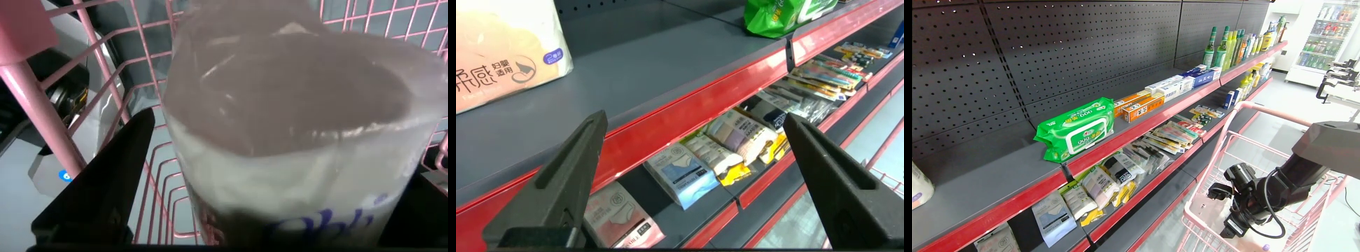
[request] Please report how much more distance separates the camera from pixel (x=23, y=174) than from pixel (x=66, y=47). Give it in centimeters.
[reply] I'd say 40.6 cm.
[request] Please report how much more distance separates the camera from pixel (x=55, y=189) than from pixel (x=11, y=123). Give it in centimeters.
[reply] I'd say 12.4 cm.
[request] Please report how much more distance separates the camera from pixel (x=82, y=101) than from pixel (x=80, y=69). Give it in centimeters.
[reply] I'd say 15.9 cm.
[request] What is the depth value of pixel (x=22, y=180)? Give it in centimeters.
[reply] The depth is 94.2 cm.
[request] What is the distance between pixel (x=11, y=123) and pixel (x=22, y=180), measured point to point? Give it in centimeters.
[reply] Looks like 48.3 cm.
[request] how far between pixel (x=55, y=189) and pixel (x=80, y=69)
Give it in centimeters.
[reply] Estimated: 42.8 cm.
